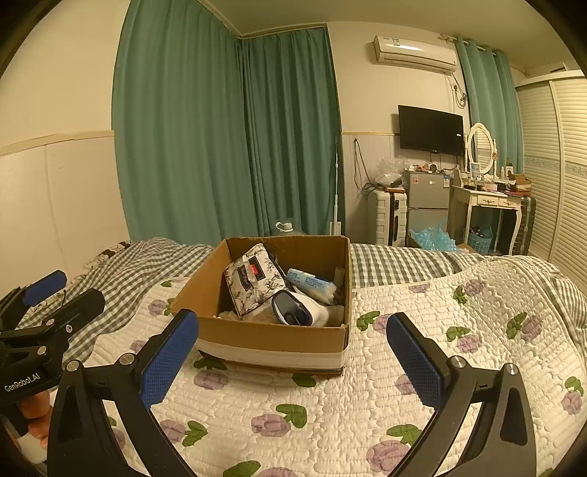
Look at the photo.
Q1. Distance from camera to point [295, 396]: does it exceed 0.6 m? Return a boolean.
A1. False

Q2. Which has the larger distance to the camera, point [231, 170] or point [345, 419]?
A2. Point [231, 170].

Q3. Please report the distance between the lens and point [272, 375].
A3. Approximately 0.28 m.

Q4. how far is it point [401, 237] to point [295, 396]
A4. Approximately 1.76 m.

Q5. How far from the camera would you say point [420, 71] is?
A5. Approximately 1.47 m.

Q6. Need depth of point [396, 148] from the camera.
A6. Approximately 1.83 m.

